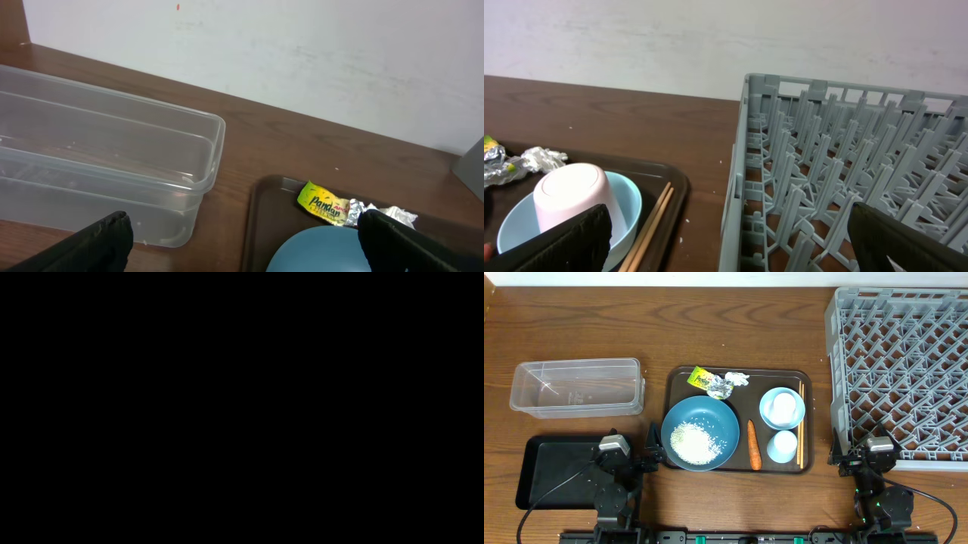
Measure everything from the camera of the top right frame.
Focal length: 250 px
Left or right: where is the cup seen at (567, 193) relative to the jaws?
Left
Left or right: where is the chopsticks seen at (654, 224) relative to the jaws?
Left
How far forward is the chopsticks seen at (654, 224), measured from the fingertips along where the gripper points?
14.4 centimetres
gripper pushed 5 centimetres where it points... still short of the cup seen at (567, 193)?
Yep
